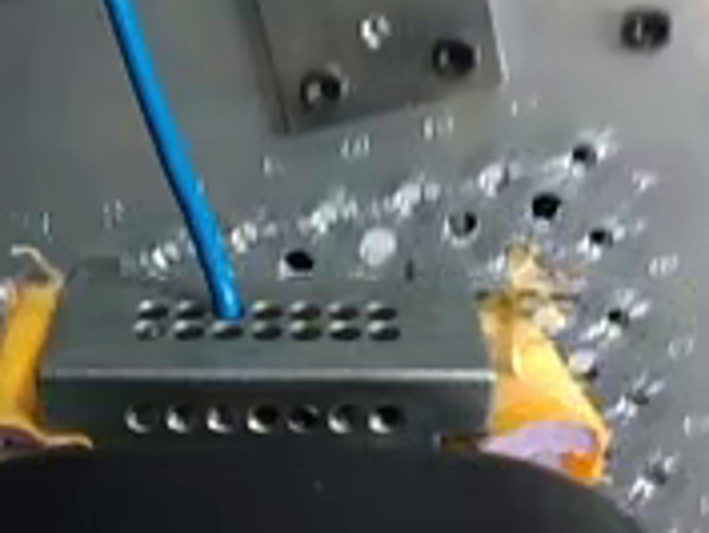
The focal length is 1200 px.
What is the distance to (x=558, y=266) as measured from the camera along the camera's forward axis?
30.8cm

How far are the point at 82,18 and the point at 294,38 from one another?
5.3 centimetres

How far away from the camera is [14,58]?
29.8cm

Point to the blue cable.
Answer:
(126,26)

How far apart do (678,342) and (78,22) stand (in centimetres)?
17.0

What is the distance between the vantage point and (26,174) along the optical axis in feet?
0.990

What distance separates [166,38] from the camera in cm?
30.4

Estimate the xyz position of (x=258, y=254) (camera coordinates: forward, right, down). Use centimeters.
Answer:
(31.1, -2.5, -0.3)

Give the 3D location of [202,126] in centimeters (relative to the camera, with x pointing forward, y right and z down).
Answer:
(30.7, -3.9, -3.6)

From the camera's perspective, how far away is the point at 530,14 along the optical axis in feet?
0.975

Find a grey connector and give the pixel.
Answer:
[258, 370]

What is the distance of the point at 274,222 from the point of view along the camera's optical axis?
1.020 ft

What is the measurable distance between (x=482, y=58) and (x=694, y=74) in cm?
5.1

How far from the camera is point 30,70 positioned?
0.977 ft

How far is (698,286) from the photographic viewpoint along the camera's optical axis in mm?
307

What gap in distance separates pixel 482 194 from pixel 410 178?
0.018 metres
